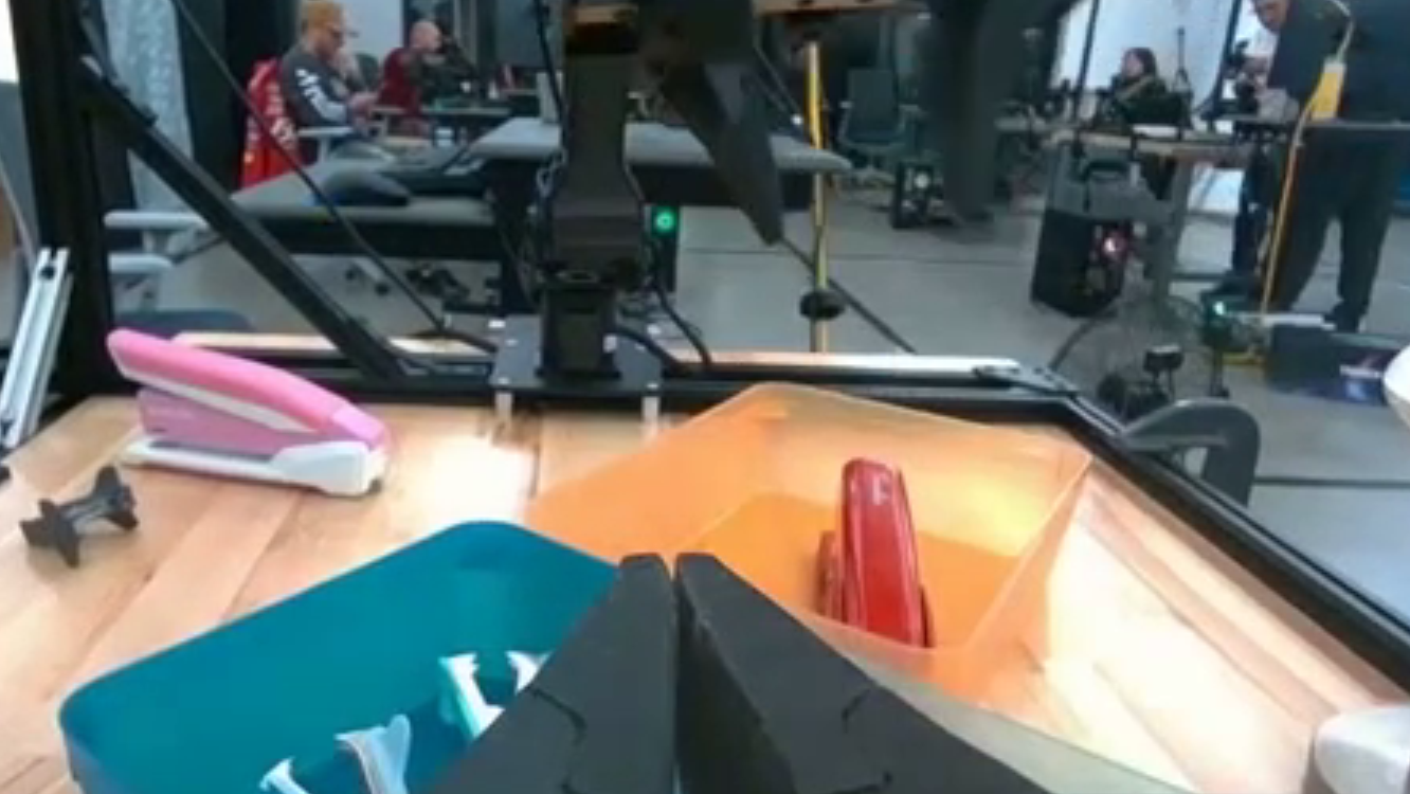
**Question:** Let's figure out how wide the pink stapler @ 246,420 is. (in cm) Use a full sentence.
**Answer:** Side to side, the width of the pink stapler @ 246,420 is about 7.0 centimetres.

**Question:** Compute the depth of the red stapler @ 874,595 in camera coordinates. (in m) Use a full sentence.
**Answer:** In this image, the depth of the red stapler @ 874,595 is roughly 0.429 metres.

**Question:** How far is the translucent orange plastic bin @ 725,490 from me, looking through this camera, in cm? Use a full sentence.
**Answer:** The distance from the camera to the translucent orange plastic bin @ 725,490 is 59.0 centimetres.

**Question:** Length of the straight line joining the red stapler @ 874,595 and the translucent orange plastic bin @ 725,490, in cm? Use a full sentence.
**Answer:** The translucent orange plastic bin @ 725,490 lies at a distance from the red stapler @ 874,595 of about 16.9 centimetres.

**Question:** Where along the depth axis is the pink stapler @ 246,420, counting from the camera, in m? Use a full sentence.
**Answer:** The distance between the lens and the pink stapler @ 246,420 is 0.606 metres.

